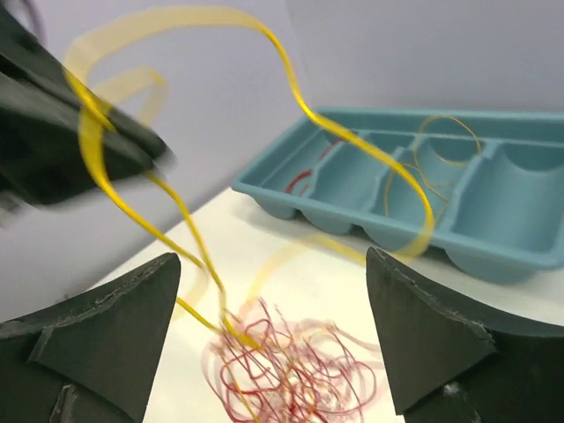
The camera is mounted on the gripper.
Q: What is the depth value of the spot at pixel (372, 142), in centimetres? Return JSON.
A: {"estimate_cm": 72}
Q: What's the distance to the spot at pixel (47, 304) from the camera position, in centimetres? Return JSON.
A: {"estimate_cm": 69}
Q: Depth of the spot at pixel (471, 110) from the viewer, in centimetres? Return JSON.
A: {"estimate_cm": 57}
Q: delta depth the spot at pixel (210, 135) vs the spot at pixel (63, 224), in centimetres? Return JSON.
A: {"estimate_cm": 12}
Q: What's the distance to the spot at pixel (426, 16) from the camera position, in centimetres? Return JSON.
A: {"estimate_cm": 57}
